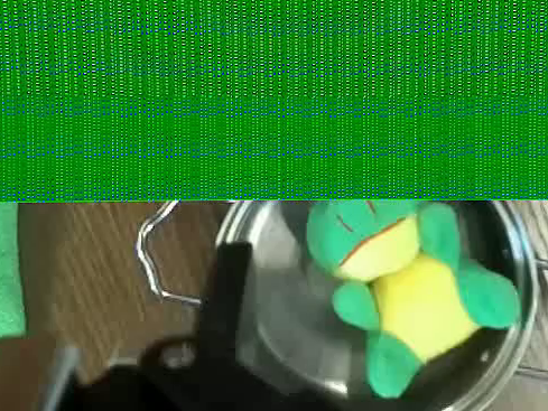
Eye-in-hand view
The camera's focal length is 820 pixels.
If I'm looking through this camera, how far away is pixel (221, 360)? Use inches. about 4.6 inches
If I'm looking through this camera, how far away is pixel (175, 274)? Use inches. about 21.9 inches
If I'm looking through this camera, how far away is pixel (72, 302)? Use inches. about 22.2 inches
If I'm looking through this camera, how far away is pixel (228, 313)? Use inches. about 5.1 inches
If I'm looking through this camera, how far away is pixel (168, 212)? Use inches. about 21.0 inches
If I'm looking through this camera, how far away is pixel (241, 283)? Use inches. about 5.4 inches
distance from camera to pixel (126, 349)? Use inches. about 22.4 inches
Find the real distance, not the image one, between pixel (221, 360) and pixel (126, 349). Use inches. about 18.4 inches
